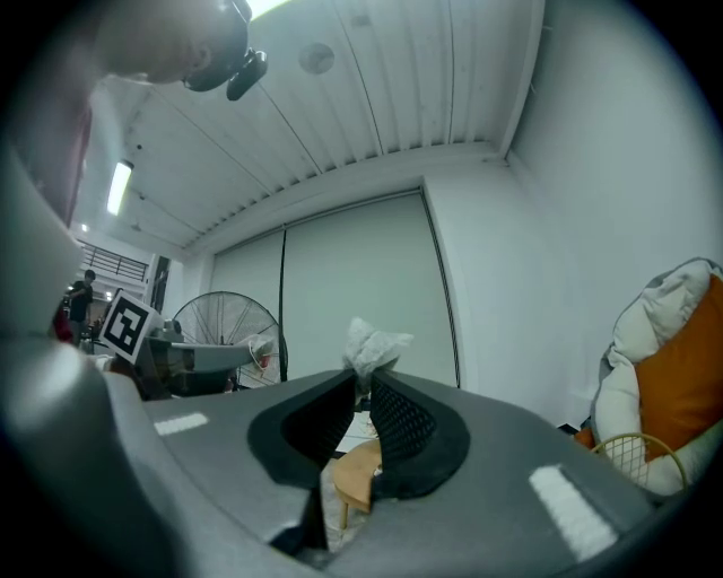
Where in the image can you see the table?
(359, 475)

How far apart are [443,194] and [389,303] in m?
1.12

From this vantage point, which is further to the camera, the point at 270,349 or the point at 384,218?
the point at 384,218

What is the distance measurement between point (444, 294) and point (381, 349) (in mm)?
1439

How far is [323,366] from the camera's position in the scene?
1.54 meters

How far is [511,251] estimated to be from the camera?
108.9 centimetres

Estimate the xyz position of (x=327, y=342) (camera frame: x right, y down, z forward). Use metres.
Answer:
(-0.352, 0.552, 1.579)

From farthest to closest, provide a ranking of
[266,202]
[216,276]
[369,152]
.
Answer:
[216,276] → [266,202] → [369,152]

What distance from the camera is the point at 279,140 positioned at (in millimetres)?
1252

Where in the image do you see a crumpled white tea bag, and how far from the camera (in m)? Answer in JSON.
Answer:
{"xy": [372, 343], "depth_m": 0.109}

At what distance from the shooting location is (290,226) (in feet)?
6.70

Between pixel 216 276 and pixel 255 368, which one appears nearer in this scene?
pixel 255 368

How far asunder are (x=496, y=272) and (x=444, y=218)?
612 millimetres

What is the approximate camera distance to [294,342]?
168.2 cm

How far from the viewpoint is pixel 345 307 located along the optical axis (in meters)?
1.60

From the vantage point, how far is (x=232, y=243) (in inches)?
91.08

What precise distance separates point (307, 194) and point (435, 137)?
1504 mm

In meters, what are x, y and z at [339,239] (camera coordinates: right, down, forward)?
(-0.258, -0.498, 1.788)

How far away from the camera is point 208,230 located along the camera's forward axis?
2296mm
